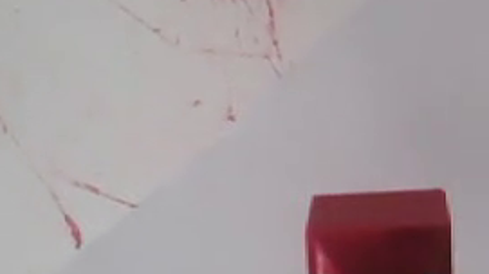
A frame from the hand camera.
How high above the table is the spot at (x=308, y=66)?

Approximately 0 millimeters.

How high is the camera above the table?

Approximately 203 millimeters.

